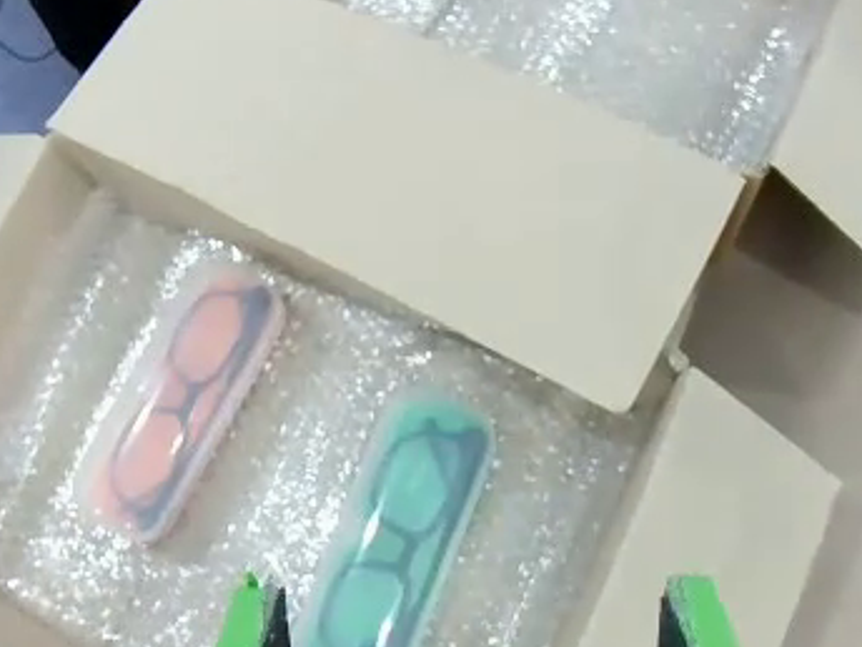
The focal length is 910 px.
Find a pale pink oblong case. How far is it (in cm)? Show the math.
Position in the image: (186, 405)
Opposite edges: (111, 522), (253, 271)
Size in pixels = √((253 - 111)² + (522 - 271)²) = 288 px
Physical size ≈ 16.8 cm
Depth = focal length × physical size / size in pixels = 910 × 16.8 / 288 = 53.1 cm
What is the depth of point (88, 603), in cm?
48.1
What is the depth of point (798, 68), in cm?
49.2
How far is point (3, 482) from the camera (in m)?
0.501
